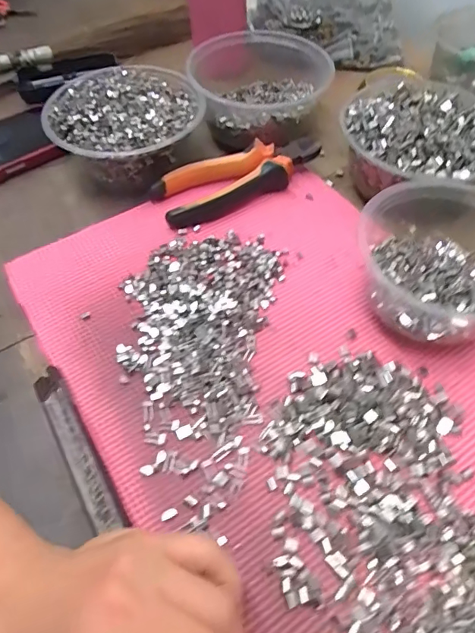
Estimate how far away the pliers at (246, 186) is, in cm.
39.2
